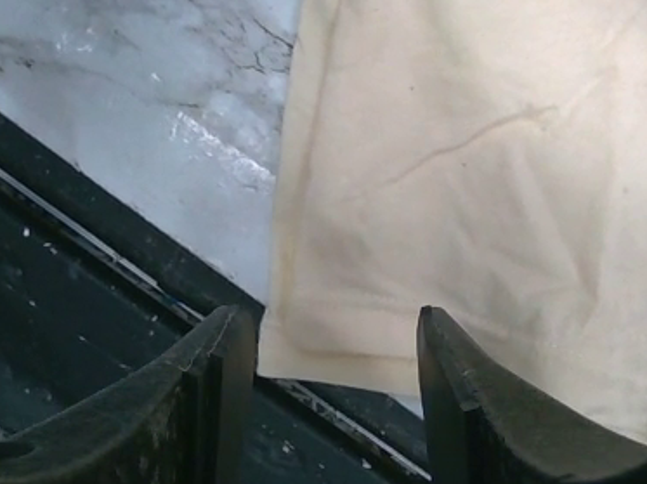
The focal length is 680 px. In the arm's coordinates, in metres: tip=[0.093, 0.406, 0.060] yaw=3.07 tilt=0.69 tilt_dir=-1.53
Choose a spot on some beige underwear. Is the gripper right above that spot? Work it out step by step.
Beige underwear: pixel (601, 106)
Going straight down, the gripper lands at: (356, 276)
Gap right in the image ≈ 0.065 m
Gap up in the image ≈ 0.047 m
Image right, in the arm's axes = (cos(yaw), sin(yaw)) = (cos(3.07), sin(3.07)) = (-0.997, 0.072)
Image up, in the arm's axes = (-sin(yaw), cos(yaw)) = (-0.072, -0.997)
Move = gap right * image right + gap up * image up = 0.065 * (-0.997, 0.072) + 0.047 * (-0.072, -0.997) = (-0.068, -0.042) m
New position = tip + move = (0.093, 0.406) + (-0.068, -0.042) = (0.025, 0.364) m
Length of the move = sqrt((-0.068)^2 + (-0.042)^2) = 0.080 m
Lined up (within 0.02 m)? 0.080 >= 0.02, so no
